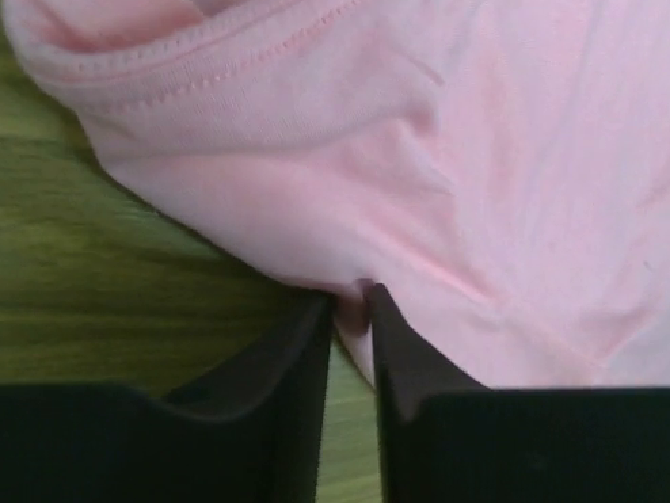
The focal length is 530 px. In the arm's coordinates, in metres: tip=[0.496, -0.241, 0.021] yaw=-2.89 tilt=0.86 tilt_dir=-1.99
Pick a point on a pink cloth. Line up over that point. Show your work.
Pink cloth: at (491, 107)
Going straight down, the gripper lands at: (347, 287)
Offset right in the picture ~ 0.061 m
Offset up in the picture ~ 0.048 m
Picture right, in the arm's axes = (cos(yaw), sin(yaw)) = (cos(-2.89), sin(-2.89)) = (-0.969, -0.249)
Picture up, in the arm's axes = (-sin(yaw), cos(yaw)) = (0.249, -0.969)
Move = offset right * picture right + offset up * picture up = 0.061 * (-0.969, -0.249) + 0.048 * (0.249, -0.969) = (-0.047, -0.062) m
Goal = tip + move = (0.496, -0.241) + (-0.047, -0.062) = (0.449, -0.303) m
Distance to move = sqrt((-0.047)**2 + (-0.062)**2) = 0.078 m
Lined up before the move (within 0.02 m)? 0.078 >= 0.02, so no
